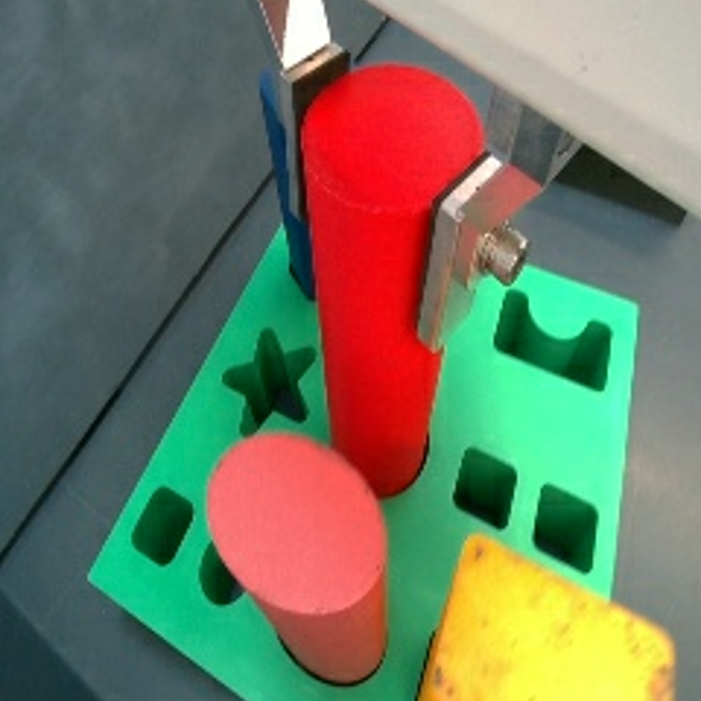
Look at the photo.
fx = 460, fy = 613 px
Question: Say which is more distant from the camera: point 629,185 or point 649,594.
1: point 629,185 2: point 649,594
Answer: 1

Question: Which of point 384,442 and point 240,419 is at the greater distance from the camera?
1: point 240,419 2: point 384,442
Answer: 1

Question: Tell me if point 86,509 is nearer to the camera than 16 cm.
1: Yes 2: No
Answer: 2

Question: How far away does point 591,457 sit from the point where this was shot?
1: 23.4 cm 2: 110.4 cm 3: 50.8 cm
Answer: 1

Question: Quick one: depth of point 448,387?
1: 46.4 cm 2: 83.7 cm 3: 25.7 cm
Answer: 3

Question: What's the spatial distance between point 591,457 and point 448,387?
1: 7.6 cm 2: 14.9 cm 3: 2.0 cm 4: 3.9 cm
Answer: 1

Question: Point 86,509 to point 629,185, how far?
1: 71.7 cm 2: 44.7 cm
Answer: 2

